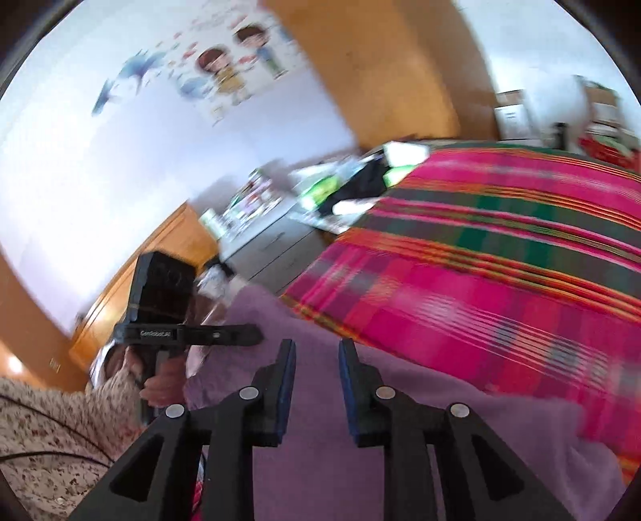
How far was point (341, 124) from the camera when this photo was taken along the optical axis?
136.9 centimetres

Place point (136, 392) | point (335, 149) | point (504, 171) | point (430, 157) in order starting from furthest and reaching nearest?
point (335, 149) → point (430, 157) → point (504, 171) → point (136, 392)

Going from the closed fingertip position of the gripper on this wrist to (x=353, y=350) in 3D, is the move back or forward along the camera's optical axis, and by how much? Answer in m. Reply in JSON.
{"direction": "back", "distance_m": 0.021}

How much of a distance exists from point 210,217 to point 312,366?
1168mm

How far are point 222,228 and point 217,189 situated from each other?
33.3cm

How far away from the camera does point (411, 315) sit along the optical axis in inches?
8.32

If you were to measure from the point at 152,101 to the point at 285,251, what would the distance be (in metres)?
1.207

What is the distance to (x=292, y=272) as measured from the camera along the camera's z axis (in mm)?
1149

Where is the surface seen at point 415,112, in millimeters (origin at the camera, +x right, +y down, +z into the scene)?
(433, -752, 840)

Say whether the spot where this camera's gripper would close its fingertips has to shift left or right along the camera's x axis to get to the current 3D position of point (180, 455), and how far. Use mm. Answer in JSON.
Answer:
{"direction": "left", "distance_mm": 42}

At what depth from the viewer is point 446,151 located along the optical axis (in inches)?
15.51

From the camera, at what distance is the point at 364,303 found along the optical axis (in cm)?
25.0

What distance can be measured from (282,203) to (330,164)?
0.464 meters

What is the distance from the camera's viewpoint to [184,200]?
120.6 cm

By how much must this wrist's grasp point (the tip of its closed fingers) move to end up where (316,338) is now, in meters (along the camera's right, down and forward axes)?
(-0.003, 0.012, 0.075)

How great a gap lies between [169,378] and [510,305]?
1.140 ft

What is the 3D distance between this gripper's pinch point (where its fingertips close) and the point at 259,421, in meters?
0.064

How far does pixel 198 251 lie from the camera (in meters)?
1.223

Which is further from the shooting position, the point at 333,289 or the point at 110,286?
the point at 110,286

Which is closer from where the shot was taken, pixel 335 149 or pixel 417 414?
pixel 417 414

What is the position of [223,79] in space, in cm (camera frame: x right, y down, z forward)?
(-54.7, -116.7, 98.4)

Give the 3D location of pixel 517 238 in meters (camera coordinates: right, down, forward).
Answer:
(0.210, -0.045, 0.193)

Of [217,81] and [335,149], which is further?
[335,149]

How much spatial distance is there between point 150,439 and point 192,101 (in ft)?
5.118

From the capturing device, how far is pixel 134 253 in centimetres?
115.9

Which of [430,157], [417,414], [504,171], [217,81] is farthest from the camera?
[217,81]

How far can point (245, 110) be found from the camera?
1.129 meters
